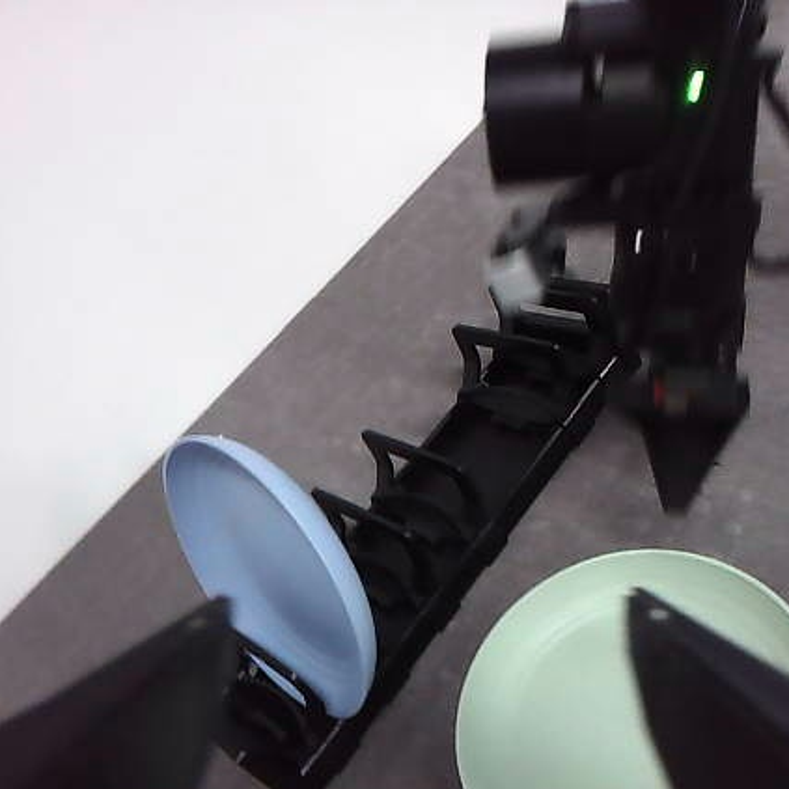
- To line the tool tip up with the green plate at (562,775), do you move up or down in the image? Return JSON.
- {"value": "down"}
- Report the distance the green plate at (562,775) lies ahead of the fingertips along the gripper's heading. Report lengths in centimeters. Return JSON.
- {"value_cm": 26.0}
- Lateral shift needed to align the end effector with the blue plate at (260,545) in centimeters? Return JSON. Count right as positive.
- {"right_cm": -11.2}
- What lateral offset do the fingertips have to make up to be aligned with the green plate at (562,775) in centimeters? Return JSON. Count right as positive.
- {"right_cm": 7.2}
- How far is the blue plate at (260,545) beyond where the jaws currently end, along the gripper axis in centimeters? Return JSON.
- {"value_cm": 38.4}
